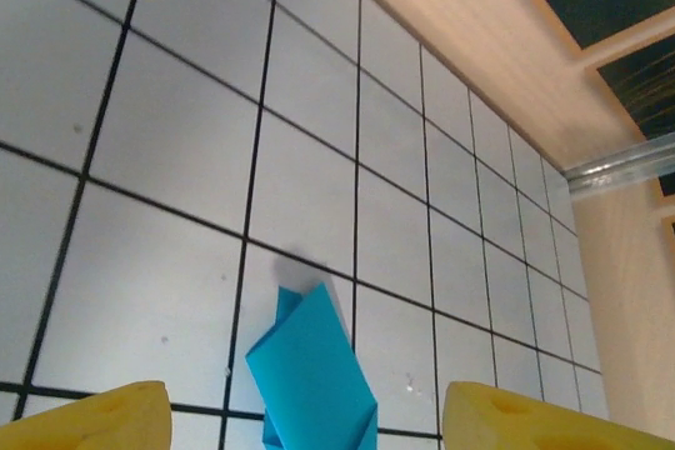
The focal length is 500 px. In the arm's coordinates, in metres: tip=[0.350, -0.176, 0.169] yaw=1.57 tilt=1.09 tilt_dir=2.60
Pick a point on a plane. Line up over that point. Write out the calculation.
Plane: pixel (320, 404)
Where the gripper would land: (30, 420)
Error right in the picture ≈ 0.156 m
Error up in the picture ≈ 0.012 m
Picture right, in the arm's axes = (cos(yaw), sin(yaw)) = (cos(1.57), sin(1.57)) = (0.001, 1.000)
Picture up, in the arm's axes = (-sin(yaw), cos(yaw)) = (-1.000, 0.001)
Move = error right × picture right + error up × picture up = 0.156 × (0.001, 1.000) + 0.012 × (-1.000, 0.001) = (-0.012, 0.156) m
Goal = tip + move = (0.350, -0.176) + (-0.012, 0.156) = (0.338, -0.020) m
Length of the move = √((-0.012)² + 0.156²) = 0.156 m
Lined up already (within 0.02 m)? 0.156 ≥ 0.02, so no
